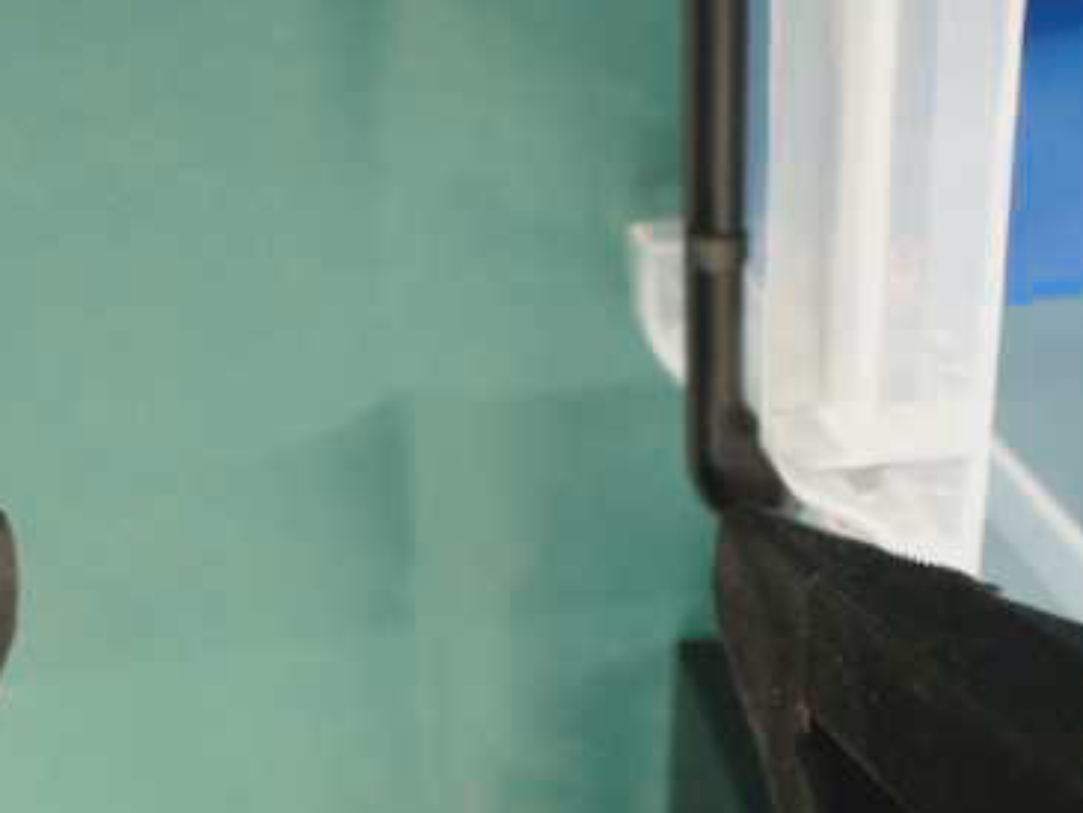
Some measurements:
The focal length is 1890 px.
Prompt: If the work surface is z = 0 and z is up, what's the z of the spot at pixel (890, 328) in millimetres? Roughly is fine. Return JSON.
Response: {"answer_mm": 155}

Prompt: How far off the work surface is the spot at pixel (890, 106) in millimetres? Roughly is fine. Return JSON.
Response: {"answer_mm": 154}

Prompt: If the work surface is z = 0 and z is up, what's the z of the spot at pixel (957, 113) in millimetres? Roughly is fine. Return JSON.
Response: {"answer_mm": 156}

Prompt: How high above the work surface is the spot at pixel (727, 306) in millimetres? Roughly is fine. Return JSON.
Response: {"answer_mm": 95}

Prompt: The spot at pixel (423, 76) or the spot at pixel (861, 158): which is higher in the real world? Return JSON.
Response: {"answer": "spot at pixel (861, 158)"}

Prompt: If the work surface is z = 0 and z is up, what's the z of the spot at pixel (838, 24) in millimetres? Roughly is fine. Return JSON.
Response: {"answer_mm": 151}

